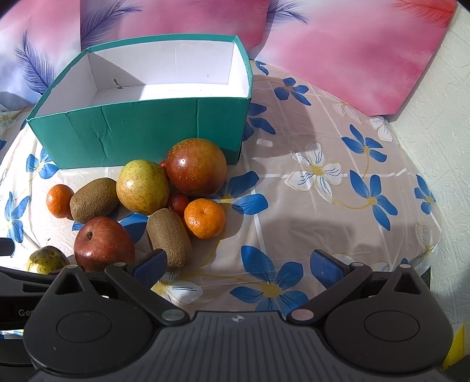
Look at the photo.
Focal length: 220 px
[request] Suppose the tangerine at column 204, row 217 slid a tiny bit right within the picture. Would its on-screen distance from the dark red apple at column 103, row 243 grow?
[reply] yes
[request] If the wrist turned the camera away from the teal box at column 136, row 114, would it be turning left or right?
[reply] right
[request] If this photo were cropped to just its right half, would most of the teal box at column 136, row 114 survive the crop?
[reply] no
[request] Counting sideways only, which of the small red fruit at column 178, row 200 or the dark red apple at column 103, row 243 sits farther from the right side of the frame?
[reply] the dark red apple
